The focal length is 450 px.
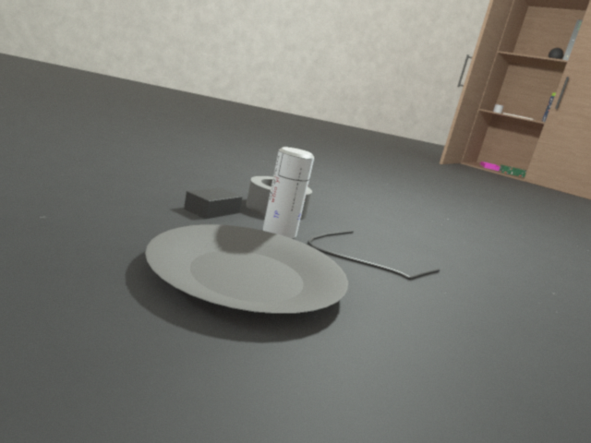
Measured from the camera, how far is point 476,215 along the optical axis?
1187 mm

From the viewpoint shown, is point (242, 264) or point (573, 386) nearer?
point (573, 386)

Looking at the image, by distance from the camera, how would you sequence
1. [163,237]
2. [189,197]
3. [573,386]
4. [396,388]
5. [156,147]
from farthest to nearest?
[156,147]
[189,197]
[163,237]
[573,386]
[396,388]

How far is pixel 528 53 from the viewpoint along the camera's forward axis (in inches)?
96.46

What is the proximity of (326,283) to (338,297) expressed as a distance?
0.162ft

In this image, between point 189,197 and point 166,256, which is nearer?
point 166,256

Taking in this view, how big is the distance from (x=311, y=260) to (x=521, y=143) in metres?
2.340

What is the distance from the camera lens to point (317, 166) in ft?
4.539

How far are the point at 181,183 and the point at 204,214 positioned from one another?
197 millimetres

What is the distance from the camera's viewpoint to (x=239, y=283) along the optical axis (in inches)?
20.03

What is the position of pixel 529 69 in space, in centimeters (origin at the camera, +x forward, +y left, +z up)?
(245.6, -126.9, 82.4)

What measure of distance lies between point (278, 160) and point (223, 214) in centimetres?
14.2

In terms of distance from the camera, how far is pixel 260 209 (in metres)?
0.787

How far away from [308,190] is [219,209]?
184 mm

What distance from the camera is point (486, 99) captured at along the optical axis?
2398 millimetres

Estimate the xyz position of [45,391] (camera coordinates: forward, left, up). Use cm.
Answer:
(30.4, 16.8, -11.4)

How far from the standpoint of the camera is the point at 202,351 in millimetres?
383

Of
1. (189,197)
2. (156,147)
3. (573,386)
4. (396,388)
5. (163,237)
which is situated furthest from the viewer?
(156,147)

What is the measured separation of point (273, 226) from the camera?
67.7cm

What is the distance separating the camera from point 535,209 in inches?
58.24

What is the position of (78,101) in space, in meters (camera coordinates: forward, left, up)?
(1.609, 0.773, 0.425)

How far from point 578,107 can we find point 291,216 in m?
2.000

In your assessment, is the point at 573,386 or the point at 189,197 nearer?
the point at 573,386
